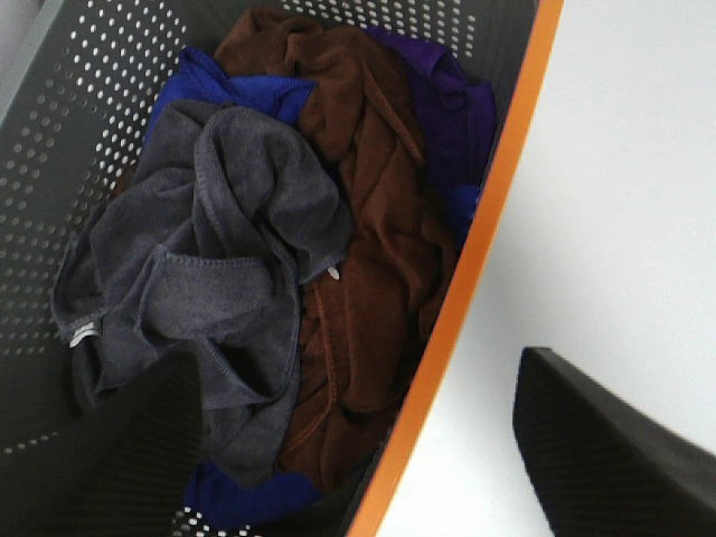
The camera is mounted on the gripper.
<question>To get the small white tag at pixel (x=81, y=332) centred in the shot as soon as possible, should the camera turn left or right?</question>
<answer>Left.</answer>
<question>Swinging the camera to the right, is the charcoal-grey towel at pixel (x=213, y=246) lost from view later or earlier than the middle of the current shot?</question>
<answer>Earlier.</answer>
